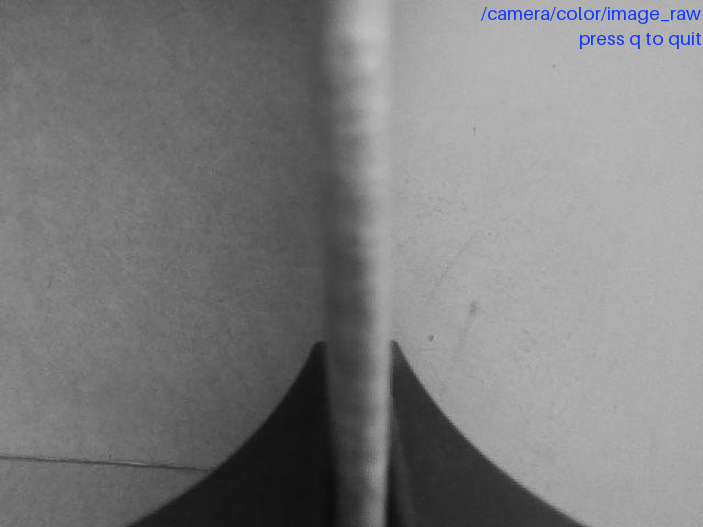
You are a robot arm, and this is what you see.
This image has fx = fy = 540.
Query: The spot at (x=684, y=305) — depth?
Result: 385 millimetres
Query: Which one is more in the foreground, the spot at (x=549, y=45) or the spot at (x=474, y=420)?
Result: The spot at (x=474, y=420)
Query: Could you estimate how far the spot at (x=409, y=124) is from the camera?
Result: 444 millimetres
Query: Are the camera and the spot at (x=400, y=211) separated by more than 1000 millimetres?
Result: Nope
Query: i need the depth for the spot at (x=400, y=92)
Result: 454 millimetres
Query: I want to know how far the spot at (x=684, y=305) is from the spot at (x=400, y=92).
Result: 266 millimetres
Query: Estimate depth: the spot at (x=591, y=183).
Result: 417 millimetres
